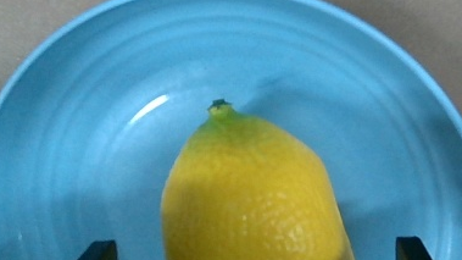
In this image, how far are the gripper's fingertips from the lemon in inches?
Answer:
The lemon is located 1.4 inches from the end effector's fingertips.
